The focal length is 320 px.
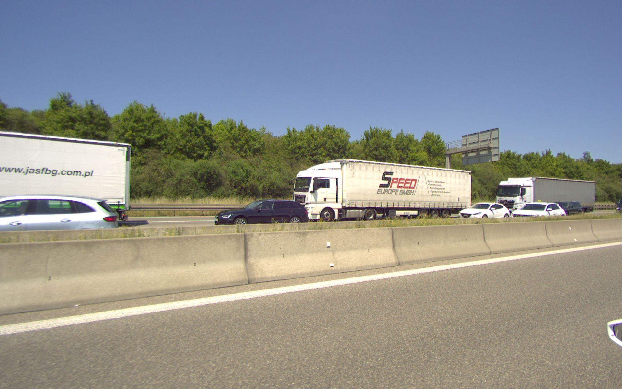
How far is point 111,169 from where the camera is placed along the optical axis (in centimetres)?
1495

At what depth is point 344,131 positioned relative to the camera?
52.1m

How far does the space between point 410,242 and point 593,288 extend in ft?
11.0

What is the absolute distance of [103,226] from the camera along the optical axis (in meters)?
7.33

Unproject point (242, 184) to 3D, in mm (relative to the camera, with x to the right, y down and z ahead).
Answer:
(-8031, -1385, 36325)

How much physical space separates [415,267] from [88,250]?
5814mm

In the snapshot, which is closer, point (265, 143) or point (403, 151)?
point (265, 143)

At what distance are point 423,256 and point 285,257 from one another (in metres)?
3.61

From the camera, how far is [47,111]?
34.1 m

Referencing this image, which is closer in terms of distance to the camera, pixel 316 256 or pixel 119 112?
pixel 316 256

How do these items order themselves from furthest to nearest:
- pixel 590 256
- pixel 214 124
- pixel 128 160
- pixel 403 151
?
pixel 403 151
pixel 214 124
pixel 128 160
pixel 590 256

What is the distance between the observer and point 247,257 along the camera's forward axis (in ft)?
18.3

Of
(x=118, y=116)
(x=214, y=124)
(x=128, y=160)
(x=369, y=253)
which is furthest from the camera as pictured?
(x=214, y=124)

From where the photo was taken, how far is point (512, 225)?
1006 cm

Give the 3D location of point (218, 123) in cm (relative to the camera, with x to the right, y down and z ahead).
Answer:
(-1409, -1041, 4726)

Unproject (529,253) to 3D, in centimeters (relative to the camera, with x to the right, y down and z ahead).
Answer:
(599, 150, 884)

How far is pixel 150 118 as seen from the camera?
37434 mm

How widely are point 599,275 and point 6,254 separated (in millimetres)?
9921

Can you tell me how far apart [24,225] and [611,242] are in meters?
18.0

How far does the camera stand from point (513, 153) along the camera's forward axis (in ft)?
237

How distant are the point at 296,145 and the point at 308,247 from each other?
42.1 metres

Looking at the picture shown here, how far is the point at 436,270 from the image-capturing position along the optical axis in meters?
6.49

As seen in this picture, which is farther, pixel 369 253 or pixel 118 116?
pixel 118 116
